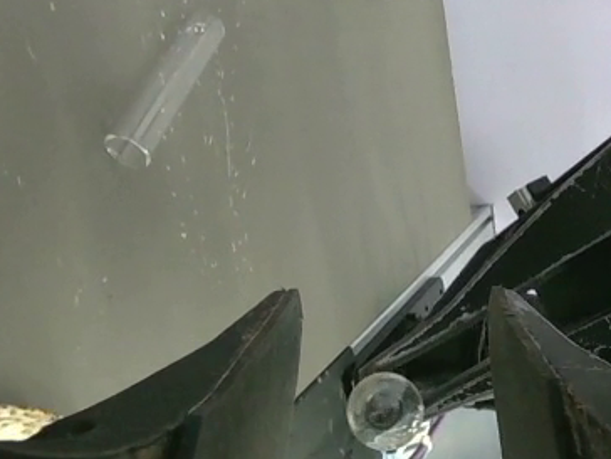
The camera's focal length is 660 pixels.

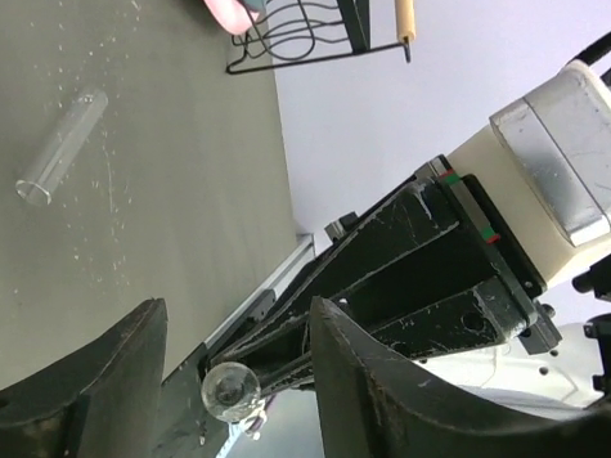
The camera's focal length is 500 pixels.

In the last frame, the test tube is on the left.
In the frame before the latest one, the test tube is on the left.
